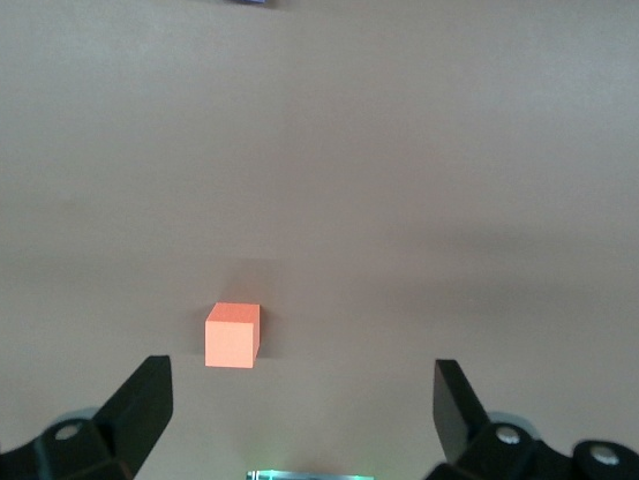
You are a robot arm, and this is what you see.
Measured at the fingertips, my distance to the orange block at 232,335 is 16.9 in.
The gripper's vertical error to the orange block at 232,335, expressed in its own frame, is 5.9 in down.
